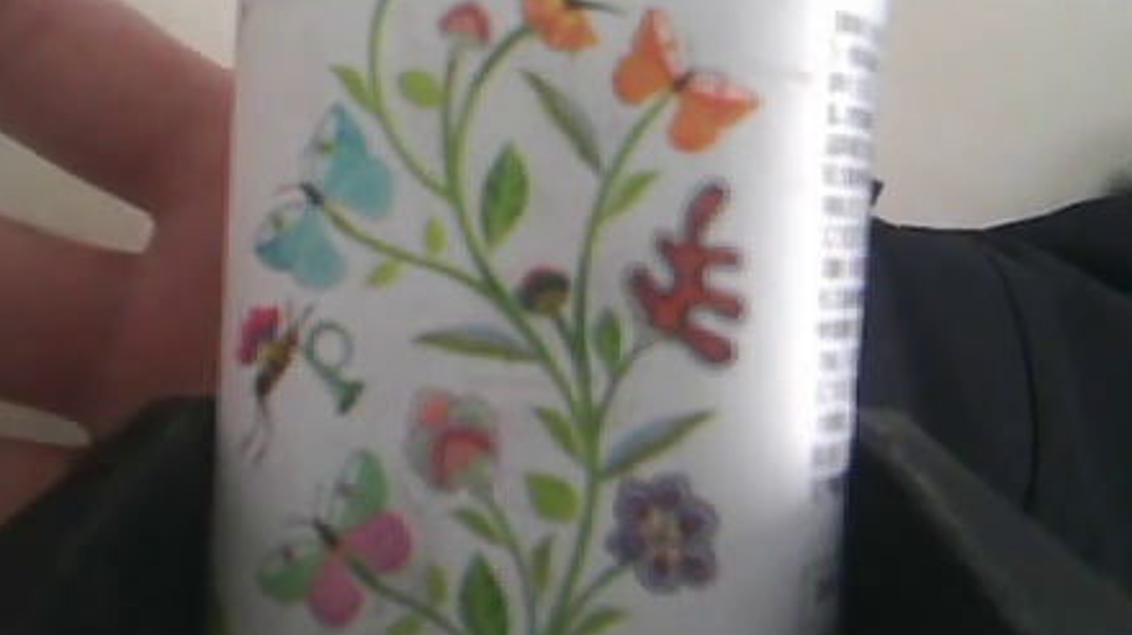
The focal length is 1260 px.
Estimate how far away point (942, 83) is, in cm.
36.4
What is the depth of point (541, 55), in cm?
9.2
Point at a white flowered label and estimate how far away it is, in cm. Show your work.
Pixel: (556, 62)
Endpoints: (227, 317), (856, 353)
Apparent size = √((856 − 227)² + (353 − 317)²) = 630 px
Real size ≈ 5.0 cm
Depth = focal length × real size / apparent size = 1260 × 5.0 / 630 = 10.0 cm
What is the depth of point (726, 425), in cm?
9.2
